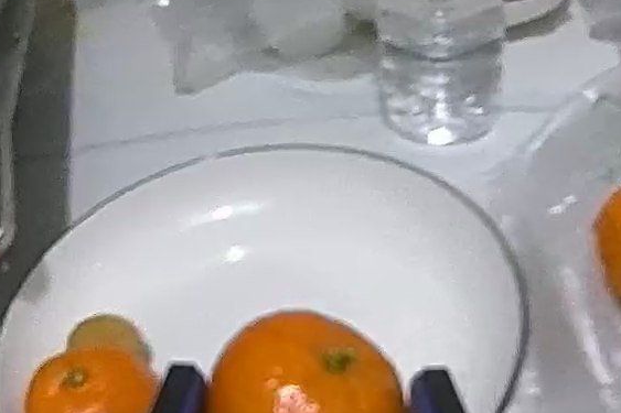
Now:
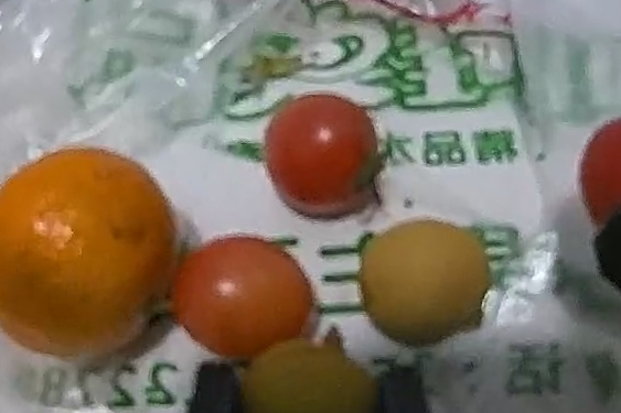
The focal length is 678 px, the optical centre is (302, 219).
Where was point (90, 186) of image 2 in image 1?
out of view
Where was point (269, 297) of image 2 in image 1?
out of view
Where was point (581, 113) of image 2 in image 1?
out of view
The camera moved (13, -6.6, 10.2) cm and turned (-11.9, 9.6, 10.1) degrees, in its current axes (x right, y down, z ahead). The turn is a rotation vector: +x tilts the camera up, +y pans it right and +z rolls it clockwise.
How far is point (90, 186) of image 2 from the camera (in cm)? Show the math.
In image 1: out of view, so can't triangulate
Depth by eye: about 12.6 cm
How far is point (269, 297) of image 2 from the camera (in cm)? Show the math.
In image 1: out of view, so can't triangulate
Depth by eye: about 12.8 cm
